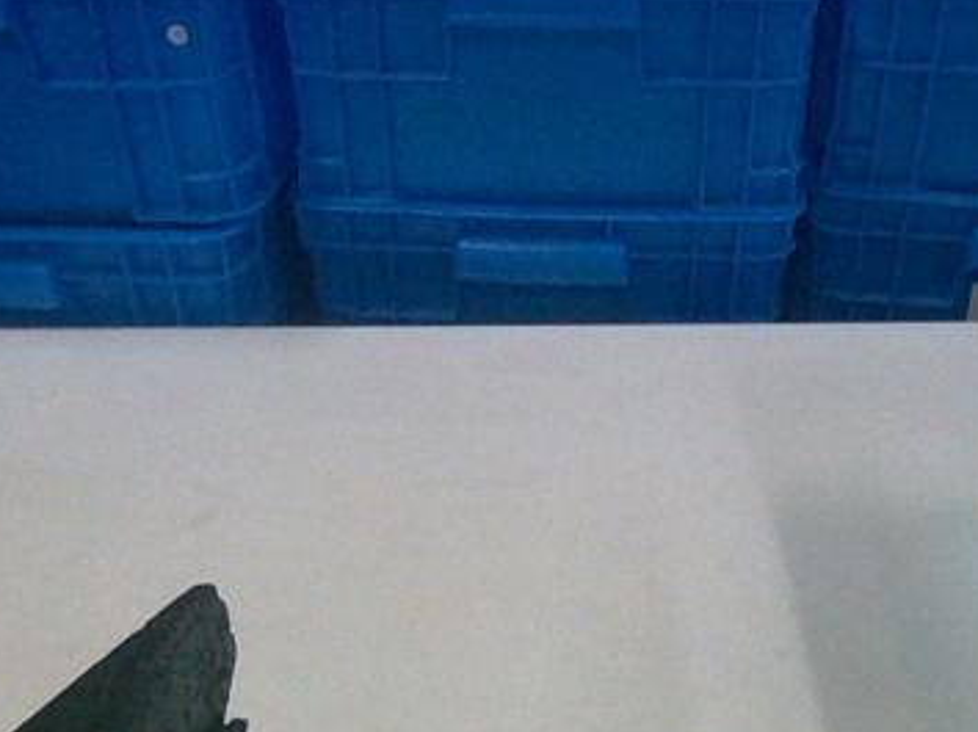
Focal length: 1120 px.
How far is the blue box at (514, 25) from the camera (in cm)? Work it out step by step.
True span ≈ 29.0 cm
Opposite edges: (287, 24), (809, 28)
Span in pixels = sqrt((809 - 287)^2 + (28 - 24)^2) = 522 px
Depth = focal length * true span / span in pixels = 1120 * 29.0 / 522 = 62.2 cm
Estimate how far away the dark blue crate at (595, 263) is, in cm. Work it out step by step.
True span ≈ 29.4 cm
Opposite edges: (312, 260), (785, 266)
Span in pixels = sqrt((785 - 312)^2 + (266 - 260)^2) = 473 px
Depth = focal length * true span / span in pixels = 1120 * 29.4 / 473 = 69.6 cm
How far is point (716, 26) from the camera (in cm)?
61.6
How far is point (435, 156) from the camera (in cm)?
66.0
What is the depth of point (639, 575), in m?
0.468
